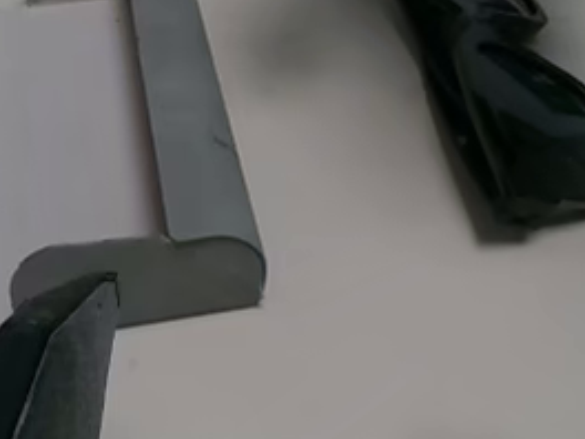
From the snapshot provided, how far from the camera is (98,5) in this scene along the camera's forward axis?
0.304 metres

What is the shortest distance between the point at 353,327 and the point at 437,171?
6.0 cm

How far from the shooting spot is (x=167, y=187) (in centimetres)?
20.4

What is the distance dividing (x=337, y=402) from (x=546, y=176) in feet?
0.269

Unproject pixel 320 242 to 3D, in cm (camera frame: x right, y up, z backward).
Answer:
(0.7, -0.6, -22.4)

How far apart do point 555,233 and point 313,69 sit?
96 mm

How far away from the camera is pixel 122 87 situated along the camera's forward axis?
0.887ft

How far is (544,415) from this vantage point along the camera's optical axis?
7.35 inches

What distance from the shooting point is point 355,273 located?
217 millimetres

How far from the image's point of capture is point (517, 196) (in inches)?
8.62

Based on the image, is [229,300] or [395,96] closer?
[229,300]

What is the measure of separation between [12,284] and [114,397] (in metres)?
0.035

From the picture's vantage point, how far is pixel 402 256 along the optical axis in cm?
22.1

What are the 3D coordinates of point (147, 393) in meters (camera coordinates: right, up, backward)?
(-0.032, -0.038, -0.192)

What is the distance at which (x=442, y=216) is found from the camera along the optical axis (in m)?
0.230

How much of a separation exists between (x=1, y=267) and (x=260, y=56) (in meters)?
0.113

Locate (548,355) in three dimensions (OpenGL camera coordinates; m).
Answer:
(0.058, -0.031, -0.198)

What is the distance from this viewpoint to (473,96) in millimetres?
240
